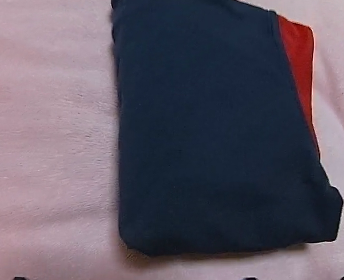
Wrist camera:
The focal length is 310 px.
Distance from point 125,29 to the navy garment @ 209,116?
80 millimetres

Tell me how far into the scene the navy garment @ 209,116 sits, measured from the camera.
191 millimetres

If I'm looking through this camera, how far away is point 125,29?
198 millimetres

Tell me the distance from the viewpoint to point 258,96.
204 millimetres

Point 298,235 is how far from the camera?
188 millimetres

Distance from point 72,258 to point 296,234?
143 millimetres

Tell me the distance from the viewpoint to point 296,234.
187 millimetres

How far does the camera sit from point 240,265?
187 millimetres

